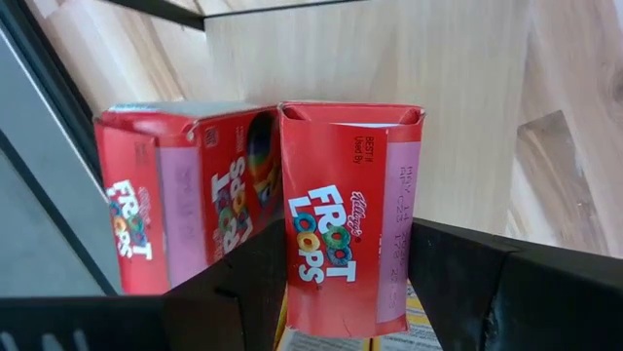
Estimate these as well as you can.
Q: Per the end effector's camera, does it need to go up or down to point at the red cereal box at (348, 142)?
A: Nudge it up.
